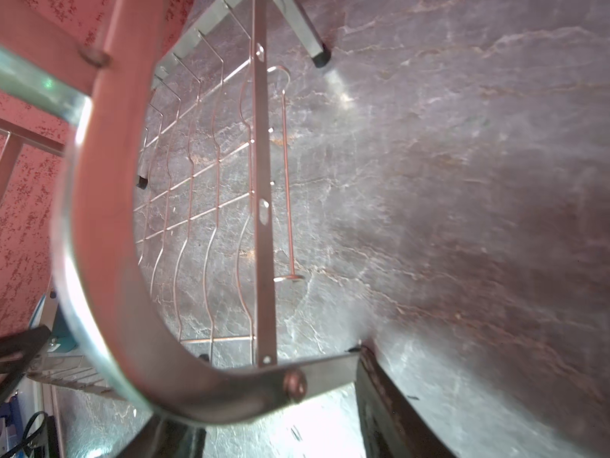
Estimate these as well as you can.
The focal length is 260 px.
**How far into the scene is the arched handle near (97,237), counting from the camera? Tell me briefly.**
The estimated depth of the arched handle near (97,237) from the camera is 46 mm.

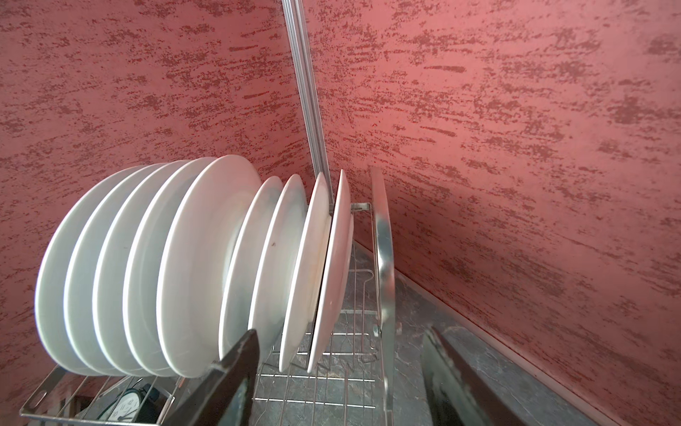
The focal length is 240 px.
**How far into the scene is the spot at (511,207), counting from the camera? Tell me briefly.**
The estimated depth of the spot at (511,207) from the camera is 362 mm.

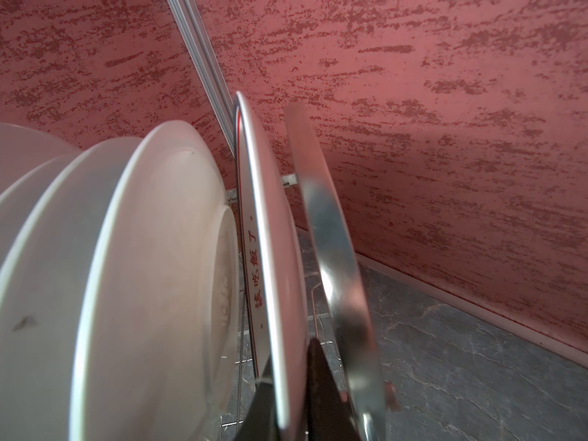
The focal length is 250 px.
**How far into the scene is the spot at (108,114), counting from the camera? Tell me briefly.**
The estimated depth of the spot at (108,114) from the camera is 403 mm.

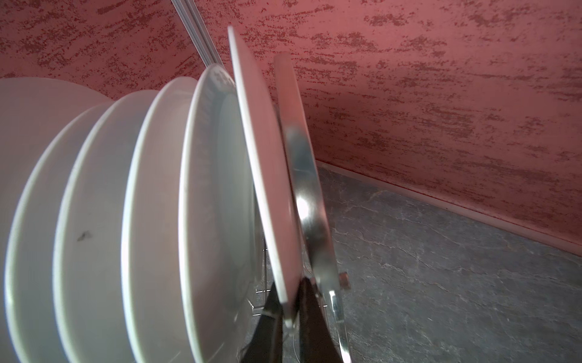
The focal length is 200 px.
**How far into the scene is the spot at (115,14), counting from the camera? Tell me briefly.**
The estimated depth of the spot at (115,14) from the camera is 386 mm.

